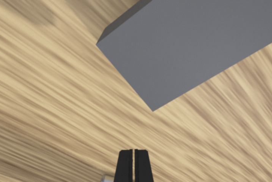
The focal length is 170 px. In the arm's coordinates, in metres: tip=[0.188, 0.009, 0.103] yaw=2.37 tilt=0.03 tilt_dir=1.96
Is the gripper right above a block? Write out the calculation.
Block: pixel (188, 42)
Spot straight below the gripper: (130, 77)
Error right in the image ≈ 0.034 m
Error up in the image ≈ 0.047 m
Image right, in the arm's axes = (cos(yaw), sin(yaw)) = (cos(2.37), sin(2.37)) = (-0.717, 0.697)
Image up, in the arm's axes = (-sin(yaw), cos(yaw)) = (-0.697, -0.717)
Move = error right · image right + error up · image up = 0.034 · (-0.717, 0.697) + 0.047 · (-0.697, -0.717) = (-0.057, -0.010) m
Target = tip + move = (0.188, 0.009) + (-0.057, -0.010) = (0.131, -0.001) m
Distance to move = √((-0.057)² + (-0.010)²) = 0.058 m
Lined up (within 0.02 m)? 0.058 ≥ 0.02, so no
